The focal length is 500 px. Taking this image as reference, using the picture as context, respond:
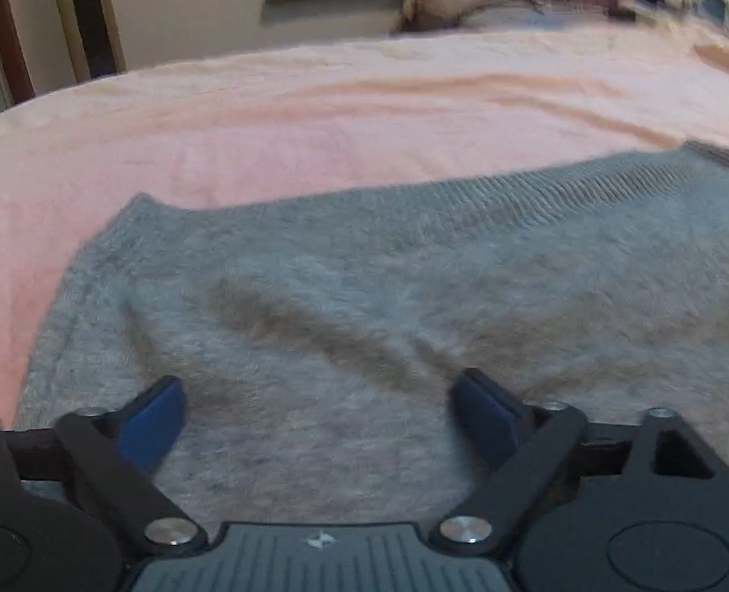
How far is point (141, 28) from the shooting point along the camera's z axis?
1119 mm

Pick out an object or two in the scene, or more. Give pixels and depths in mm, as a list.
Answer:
- grey knit sweater [394,300]: 193 mm
- pink blanket [259,119]: 368 mm

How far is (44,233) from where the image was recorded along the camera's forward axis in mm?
262

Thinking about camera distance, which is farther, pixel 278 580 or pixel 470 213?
pixel 470 213

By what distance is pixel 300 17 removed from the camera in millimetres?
1217

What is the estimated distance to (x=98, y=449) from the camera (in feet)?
0.262

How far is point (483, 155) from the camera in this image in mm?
302

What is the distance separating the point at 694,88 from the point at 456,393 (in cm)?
49.6

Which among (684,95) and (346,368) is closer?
(346,368)

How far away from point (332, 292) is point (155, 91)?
40.0cm

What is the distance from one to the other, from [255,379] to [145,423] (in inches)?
1.93

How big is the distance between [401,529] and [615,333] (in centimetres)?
15.0

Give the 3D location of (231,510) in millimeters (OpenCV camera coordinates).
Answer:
(-35, 59, 125)

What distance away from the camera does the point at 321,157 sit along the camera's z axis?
0.310 meters

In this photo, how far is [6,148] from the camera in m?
0.395

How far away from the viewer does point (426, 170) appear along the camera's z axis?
0.946 feet

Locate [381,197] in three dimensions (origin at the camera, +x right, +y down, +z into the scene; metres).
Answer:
(0.009, -0.049, 0.246)

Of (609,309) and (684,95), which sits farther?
(684,95)
